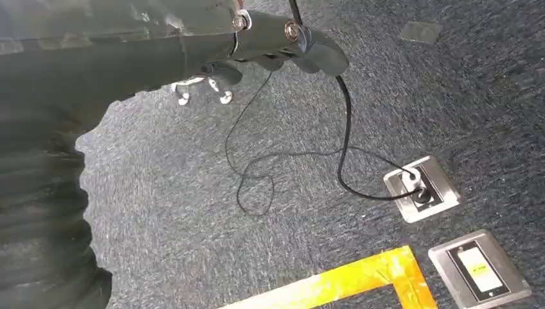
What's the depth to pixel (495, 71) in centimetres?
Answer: 58.5
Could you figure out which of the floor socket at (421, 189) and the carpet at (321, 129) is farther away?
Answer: carpet
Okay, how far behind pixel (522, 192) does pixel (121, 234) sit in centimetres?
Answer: 45.1
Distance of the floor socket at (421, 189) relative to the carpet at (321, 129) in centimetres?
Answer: 28.1
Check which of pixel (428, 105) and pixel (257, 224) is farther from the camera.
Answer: pixel (257, 224)
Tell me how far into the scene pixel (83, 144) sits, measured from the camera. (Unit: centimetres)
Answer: 123.5
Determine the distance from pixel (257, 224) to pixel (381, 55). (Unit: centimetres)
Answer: 55.2
